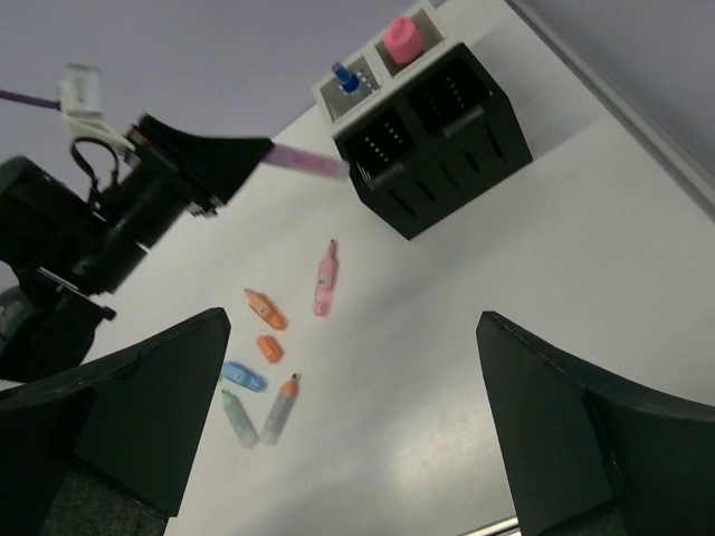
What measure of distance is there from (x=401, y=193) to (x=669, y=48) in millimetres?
295

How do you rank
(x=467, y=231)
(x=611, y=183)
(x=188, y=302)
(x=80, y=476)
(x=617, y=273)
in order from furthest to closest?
1. (x=188, y=302)
2. (x=467, y=231)
3. (x=611, y=183)
4. (x=617, y=273)
5. (x=80, y=476)

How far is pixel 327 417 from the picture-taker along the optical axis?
0.578 metres

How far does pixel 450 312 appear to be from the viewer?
21.21 inches

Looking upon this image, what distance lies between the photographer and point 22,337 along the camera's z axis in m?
0.320

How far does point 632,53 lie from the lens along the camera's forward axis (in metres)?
0.481

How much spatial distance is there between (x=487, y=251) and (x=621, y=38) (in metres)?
0.279

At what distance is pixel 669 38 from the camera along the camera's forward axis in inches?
16.02

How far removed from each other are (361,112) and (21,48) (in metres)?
0.476

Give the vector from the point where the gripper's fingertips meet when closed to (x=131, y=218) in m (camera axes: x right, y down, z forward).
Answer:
(-0.190, -0.058, 0.213)

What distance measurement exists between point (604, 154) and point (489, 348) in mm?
465

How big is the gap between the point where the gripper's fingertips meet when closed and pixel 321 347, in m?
0.482

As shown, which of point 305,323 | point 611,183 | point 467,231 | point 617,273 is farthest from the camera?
point 305,323

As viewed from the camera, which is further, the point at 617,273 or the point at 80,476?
the point at 617,273

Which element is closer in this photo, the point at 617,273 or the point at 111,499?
the point at 111,499

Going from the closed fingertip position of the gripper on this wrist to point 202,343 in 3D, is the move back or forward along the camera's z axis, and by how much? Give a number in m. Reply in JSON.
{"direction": "back", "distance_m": 0.019}

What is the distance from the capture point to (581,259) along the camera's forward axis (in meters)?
0.481

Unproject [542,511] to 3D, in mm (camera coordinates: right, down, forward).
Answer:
(38, 54, 95)

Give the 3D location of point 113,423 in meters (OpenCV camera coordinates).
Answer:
(-0.050, 0.031, 0.085)

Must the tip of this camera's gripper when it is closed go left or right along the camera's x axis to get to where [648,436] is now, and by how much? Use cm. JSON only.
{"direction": "right", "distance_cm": 4.4}

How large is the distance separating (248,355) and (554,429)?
642mm

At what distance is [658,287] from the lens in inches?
17.17

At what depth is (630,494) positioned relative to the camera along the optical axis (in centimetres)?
6.5

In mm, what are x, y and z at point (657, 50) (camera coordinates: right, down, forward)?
(291, -215, 435)

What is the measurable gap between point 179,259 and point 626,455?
2.908 ft

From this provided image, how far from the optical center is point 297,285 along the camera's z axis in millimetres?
676

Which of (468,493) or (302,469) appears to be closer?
(468,493)
